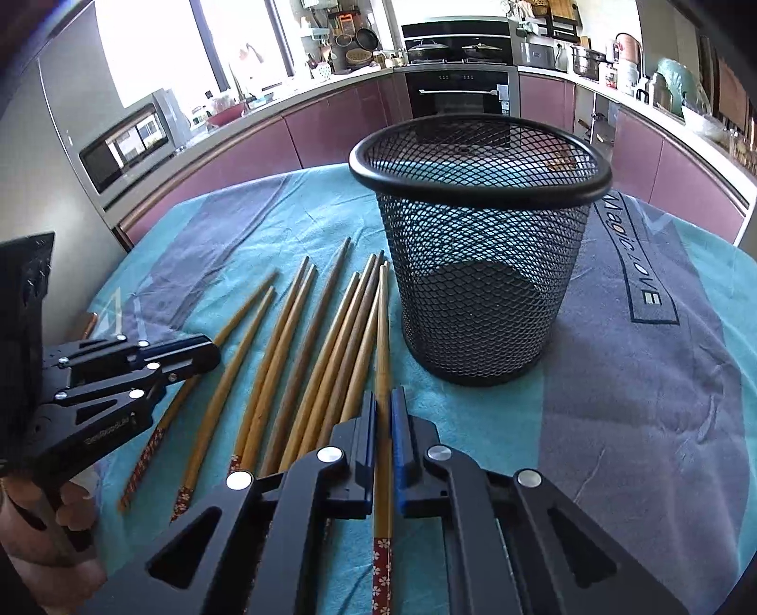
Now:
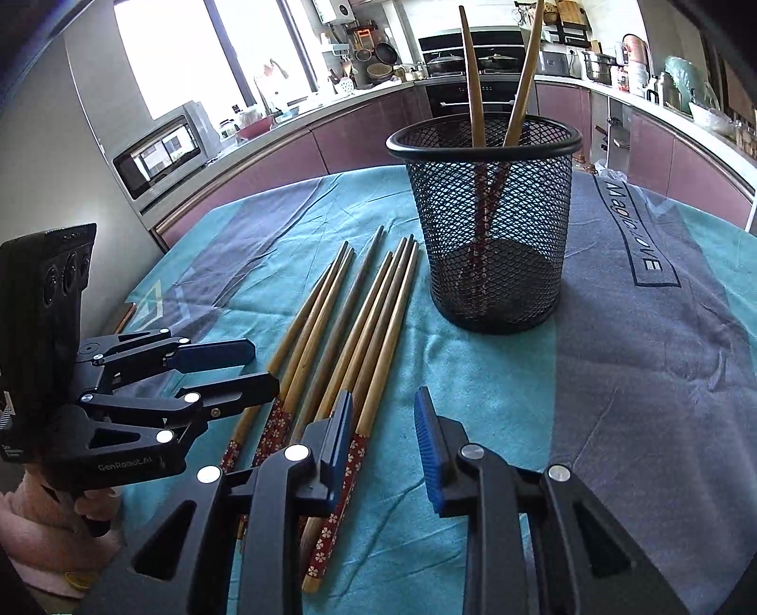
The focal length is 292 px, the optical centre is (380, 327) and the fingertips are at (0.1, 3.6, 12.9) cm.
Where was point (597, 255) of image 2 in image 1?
[592, 283]
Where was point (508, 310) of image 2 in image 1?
[491, 357]
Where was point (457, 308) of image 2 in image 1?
[432, 353]
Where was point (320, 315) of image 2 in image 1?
[278, 349]
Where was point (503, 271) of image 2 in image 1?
[485, 309]
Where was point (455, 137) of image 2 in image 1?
[434, 135]
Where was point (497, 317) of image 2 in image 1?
[478, 366]
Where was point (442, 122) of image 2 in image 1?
[420, 122]
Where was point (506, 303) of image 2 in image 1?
[488, 349]
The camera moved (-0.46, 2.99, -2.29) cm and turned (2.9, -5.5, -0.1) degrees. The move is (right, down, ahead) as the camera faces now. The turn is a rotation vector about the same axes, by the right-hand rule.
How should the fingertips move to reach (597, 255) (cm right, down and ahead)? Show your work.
In image 1: (592, 283)
Lens distortion: too large to triangulate
Depth by eye ≈ 15.6 cm
Right of the camera ≈ 15.0 cm
Down from the camera ≈ -5.0 cm
From the fingertips = (right, down, depth) - fingertips = (15.0, -5.0, 15.6) - (0.1, 3.6, 12.9) = (14.9, -8.6, 2.7) cm
Between the fingers? no
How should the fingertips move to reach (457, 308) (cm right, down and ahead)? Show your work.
In image 1: (432, 353)
Lens distortion: small
Corrected for the turn = (432, 353) rotated by (-2.9, 5.5, 0.1) degrees = (462, 369)
Parallax in y = 369 - 308 = 61 px
Pixels from centre = 369 - 327 = 42 px
Depth = (focal length · move down - pixels from centre · move ahead) / parallax = (292 · 2.99 - 42 · (-2.29)) / 61 = (873.08 - (-96.18)) / 61 = 969.26 / 61 = 15.9 cm
Right of the camera = (x - centre x) · depth / focal length = (457 - 380) · 15.9 / 292 = 4.2 cm
Down from the camera = (y - centre y) · depth / focal length = (308 - 327) · 15.9 / 292 = -1.0 cm
From the fingertips = (right, down, depth) - fingertips = (4.2, -1.0, 15.9) - (0.1, 3.6, 12.9) = (4.1, -4.6, 3.0) cm
Between the fingers? no
